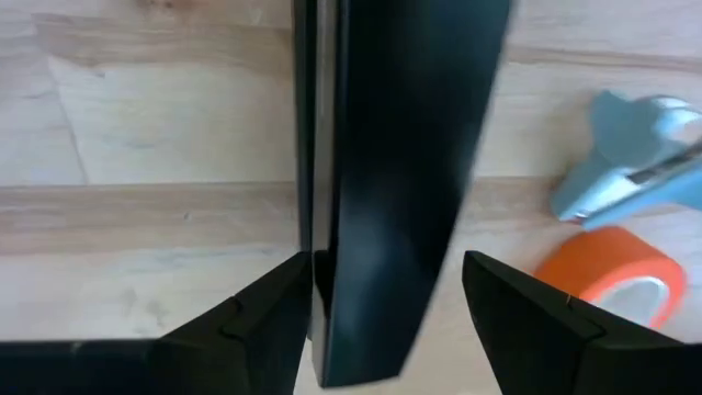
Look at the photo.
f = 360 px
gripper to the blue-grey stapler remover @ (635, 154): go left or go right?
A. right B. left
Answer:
A
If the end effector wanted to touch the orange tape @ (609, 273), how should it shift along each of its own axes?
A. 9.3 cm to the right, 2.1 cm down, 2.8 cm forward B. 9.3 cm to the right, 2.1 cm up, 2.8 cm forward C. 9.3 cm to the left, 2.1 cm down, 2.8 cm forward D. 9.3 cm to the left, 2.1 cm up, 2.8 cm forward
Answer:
A
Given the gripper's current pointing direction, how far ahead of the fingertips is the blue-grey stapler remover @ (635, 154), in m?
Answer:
0.017 m
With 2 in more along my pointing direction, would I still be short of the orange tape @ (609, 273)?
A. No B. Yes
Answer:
A
